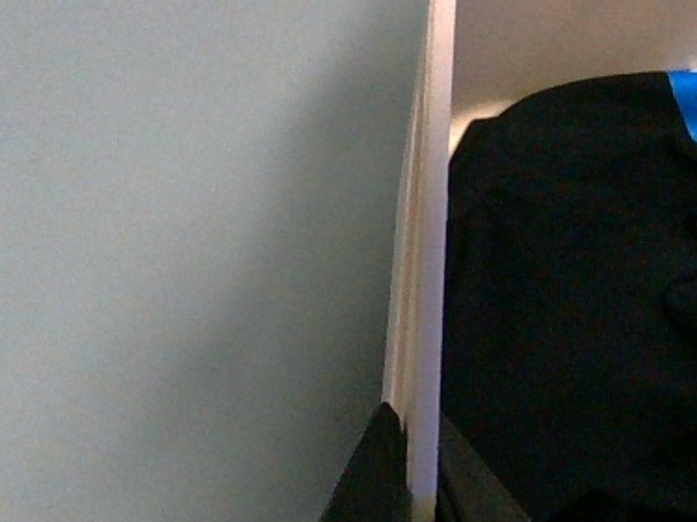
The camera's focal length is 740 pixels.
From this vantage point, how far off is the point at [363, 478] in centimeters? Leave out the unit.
7.9
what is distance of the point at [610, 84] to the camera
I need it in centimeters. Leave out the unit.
28.2
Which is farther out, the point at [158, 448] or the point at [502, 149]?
point at [158, 448]
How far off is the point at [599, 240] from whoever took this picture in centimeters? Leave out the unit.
26.7
